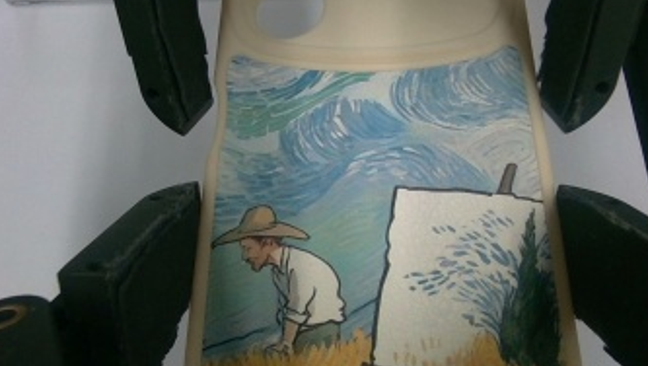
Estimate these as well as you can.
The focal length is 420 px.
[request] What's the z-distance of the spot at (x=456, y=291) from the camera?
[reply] 7.9 centimeters
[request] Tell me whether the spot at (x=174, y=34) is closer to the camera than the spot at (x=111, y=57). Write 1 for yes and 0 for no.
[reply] 1
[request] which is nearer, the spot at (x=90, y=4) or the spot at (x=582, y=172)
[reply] the spot at (x=582, y=172)
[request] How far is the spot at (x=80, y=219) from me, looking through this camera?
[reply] 23.9 centimeters
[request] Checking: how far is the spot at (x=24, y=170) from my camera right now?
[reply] 24.7 centimeters
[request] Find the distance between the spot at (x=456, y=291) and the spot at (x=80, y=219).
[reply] 22.6 centimeters
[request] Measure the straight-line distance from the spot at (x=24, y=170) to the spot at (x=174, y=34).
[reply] 19.9 centimeters
